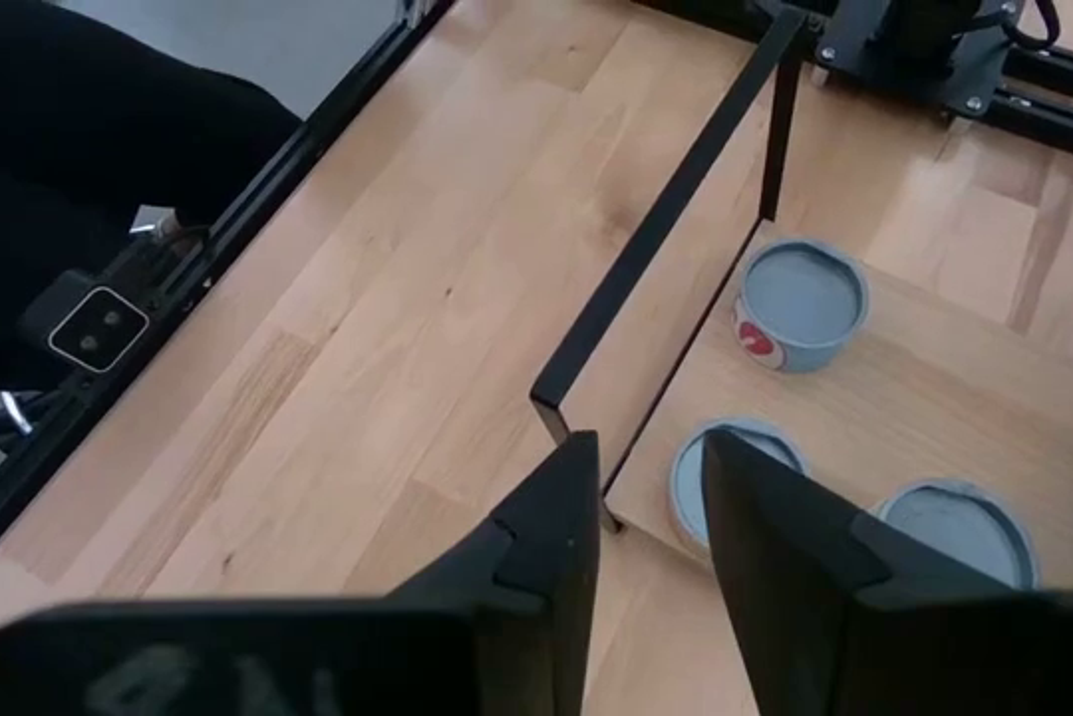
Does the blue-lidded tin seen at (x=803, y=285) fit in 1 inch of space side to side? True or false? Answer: false
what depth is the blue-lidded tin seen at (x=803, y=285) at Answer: 333 millimeters or so.
